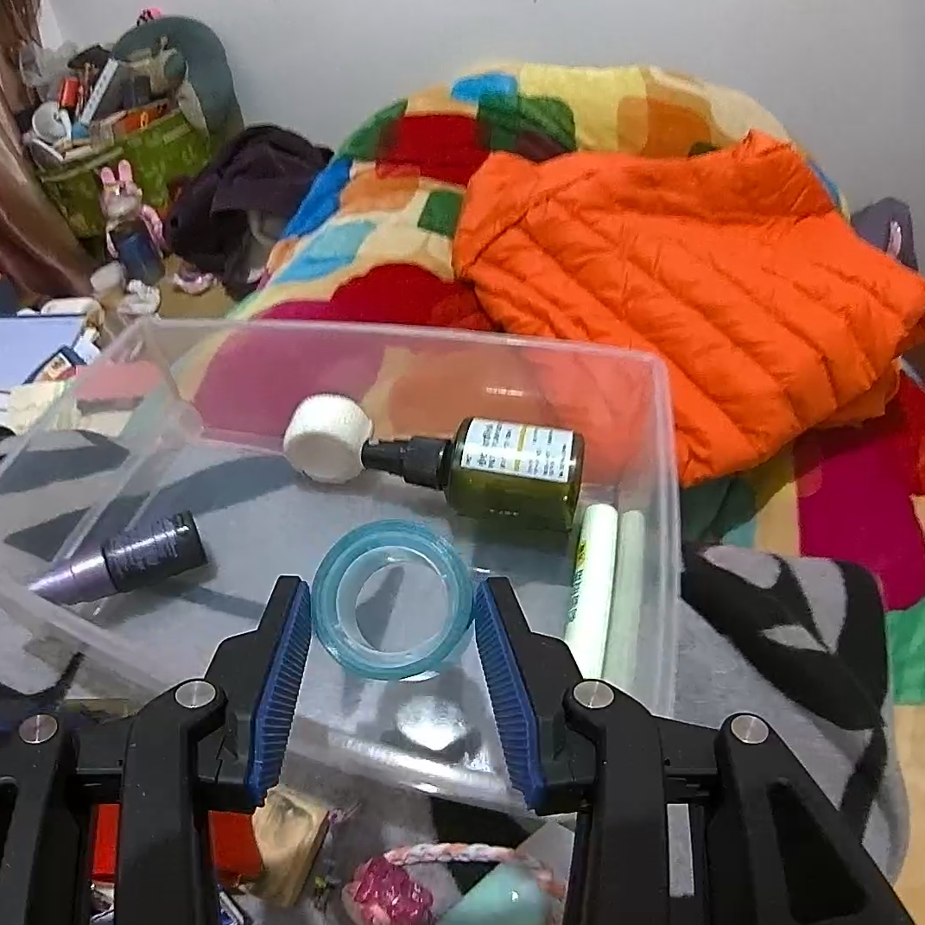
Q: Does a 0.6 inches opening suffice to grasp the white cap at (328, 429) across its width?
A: no
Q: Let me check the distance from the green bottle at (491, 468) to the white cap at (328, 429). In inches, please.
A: 2.9 inches
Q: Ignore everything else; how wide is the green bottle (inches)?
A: 1.6 inches
